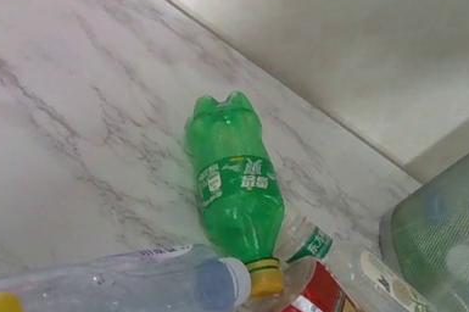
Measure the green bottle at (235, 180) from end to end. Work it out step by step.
True size ≈ 15.0 cm
Edges: (219, 102), (261, 297)
Size in the image = √((261 − 219)² + (297 − 102)²) = 199 px
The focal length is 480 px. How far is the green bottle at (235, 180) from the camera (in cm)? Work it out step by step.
Distance from the camera = focal length × true size / size in the image = 480 × 15.0 / 199 = 36.2 cm
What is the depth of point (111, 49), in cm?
40.5
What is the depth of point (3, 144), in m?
0.29
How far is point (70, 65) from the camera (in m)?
0.36
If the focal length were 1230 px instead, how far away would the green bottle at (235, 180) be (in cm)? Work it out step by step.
Distance from the camera = focal length × true size / size in the image = 1230 × 15.0 / 199 = 92.7 cm
